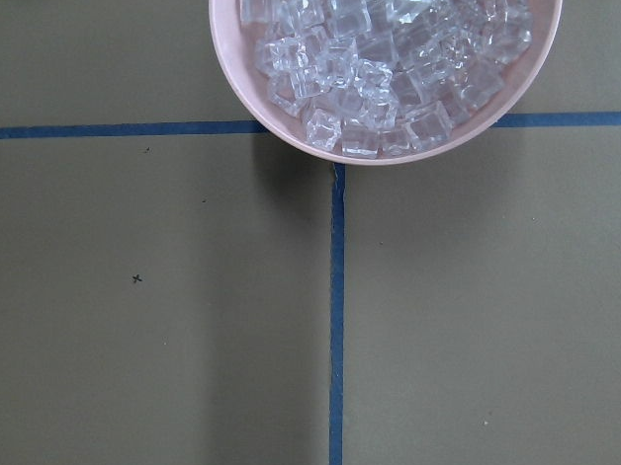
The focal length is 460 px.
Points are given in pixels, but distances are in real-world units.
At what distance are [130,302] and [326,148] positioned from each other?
214 millimetres

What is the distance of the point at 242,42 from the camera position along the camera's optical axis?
312mm

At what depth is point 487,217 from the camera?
0.35 m

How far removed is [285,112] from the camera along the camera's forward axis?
315 millimetres

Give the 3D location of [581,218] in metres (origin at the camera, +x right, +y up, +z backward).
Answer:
(0.203, 0.010, -0.341)

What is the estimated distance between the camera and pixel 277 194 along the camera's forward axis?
37.0cm

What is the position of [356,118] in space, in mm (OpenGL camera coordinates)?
(31, 76, -304)

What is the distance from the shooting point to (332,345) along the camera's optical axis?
1.187 feet

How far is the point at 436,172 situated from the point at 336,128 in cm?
9.7

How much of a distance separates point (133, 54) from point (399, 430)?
1.237 feet

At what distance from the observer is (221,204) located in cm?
37.6

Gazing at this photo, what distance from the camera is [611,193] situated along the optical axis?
0.34 m

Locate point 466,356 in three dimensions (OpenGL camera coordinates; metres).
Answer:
(0.119, -0.095, -0.349)

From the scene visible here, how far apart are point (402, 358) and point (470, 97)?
0.20 meters

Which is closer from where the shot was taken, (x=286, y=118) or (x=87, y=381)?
(x=286, y=118)

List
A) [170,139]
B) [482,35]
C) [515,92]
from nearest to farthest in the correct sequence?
[515,92] → [482,35] → [170,139]

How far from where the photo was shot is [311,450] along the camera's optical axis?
362mm

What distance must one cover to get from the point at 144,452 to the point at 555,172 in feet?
1.30

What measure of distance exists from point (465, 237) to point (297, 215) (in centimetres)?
13.2

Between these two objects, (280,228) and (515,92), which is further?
(280,228)

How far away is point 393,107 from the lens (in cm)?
29.9

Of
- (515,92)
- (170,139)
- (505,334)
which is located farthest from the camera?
(170,139)

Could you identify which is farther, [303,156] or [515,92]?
[303,156]
